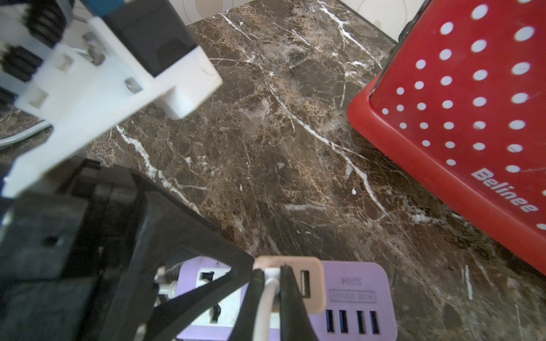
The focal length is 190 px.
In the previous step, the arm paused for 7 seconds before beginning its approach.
(1) Seen from the camera, which is farther off, the spot at pixel [183, 140] or the pink charger located at [313, 283]?
Solution: the spot at pixel [183, 140]
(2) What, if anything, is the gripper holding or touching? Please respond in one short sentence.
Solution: The gripper appears to be holding a slim white object between its fingertips.
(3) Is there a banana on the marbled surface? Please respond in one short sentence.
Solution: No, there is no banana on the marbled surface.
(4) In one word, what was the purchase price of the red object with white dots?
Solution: Unknown
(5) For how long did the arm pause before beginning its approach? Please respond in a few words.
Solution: For 7 seconds.
